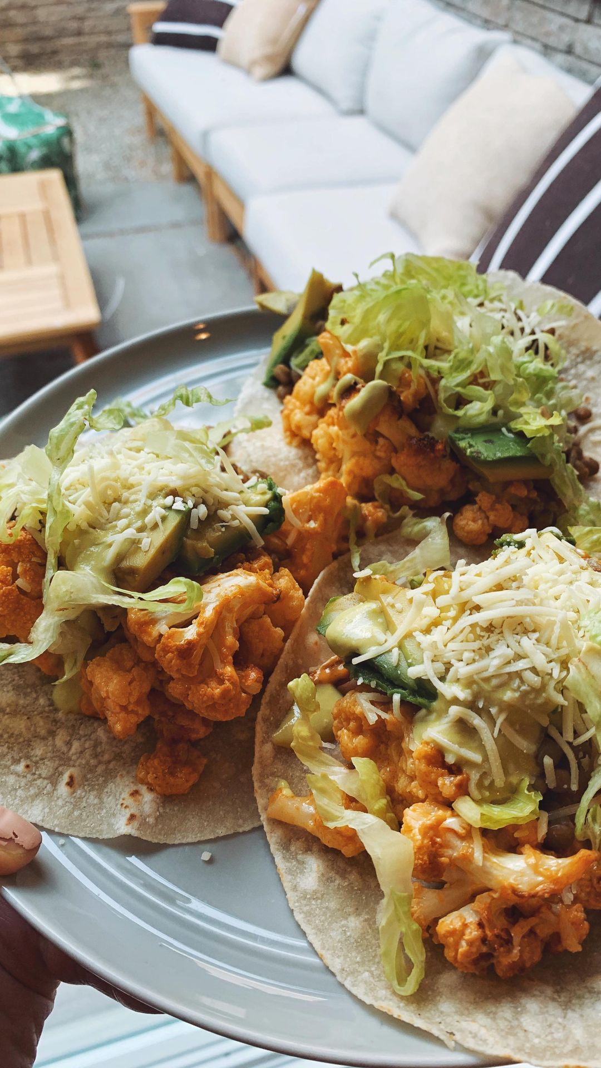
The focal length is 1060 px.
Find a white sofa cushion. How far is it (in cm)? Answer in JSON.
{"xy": [480, 157], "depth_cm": 227.2}
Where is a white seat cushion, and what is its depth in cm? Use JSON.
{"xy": [305, 154], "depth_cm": 288.3}
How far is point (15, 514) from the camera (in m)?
1.232
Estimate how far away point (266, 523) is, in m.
1.296
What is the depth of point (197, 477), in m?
1.256
